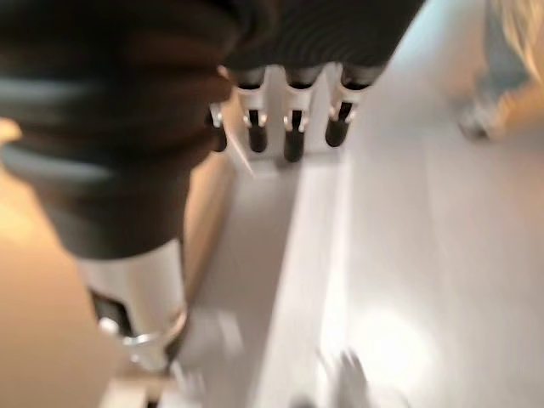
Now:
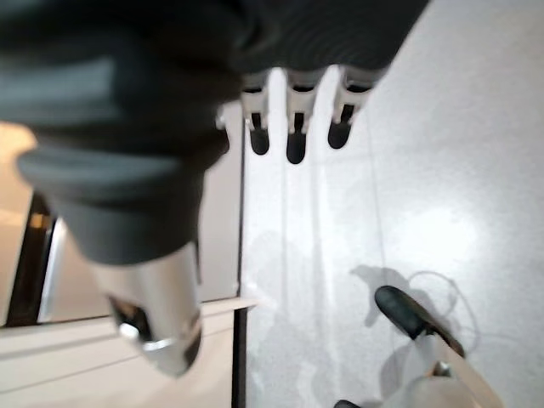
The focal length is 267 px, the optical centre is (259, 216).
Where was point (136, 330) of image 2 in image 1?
moved
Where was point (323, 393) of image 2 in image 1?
out of view
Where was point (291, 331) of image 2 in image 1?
out of view
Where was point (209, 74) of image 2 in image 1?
on the gripper
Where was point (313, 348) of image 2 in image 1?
out of view
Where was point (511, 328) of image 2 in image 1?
out of view
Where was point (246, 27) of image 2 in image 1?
on the gripper
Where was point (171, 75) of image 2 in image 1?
on the gripper
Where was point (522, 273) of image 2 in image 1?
out of view
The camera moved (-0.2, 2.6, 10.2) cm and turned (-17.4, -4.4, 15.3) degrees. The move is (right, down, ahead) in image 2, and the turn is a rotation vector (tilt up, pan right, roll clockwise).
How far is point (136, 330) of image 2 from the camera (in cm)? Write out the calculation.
In image 1: it moved, so can't triangulate
Depth: about 14.4 cm
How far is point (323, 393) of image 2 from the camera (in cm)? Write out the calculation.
In image 1: out of view, so can't triangulate
Depth: about 64.4 cm
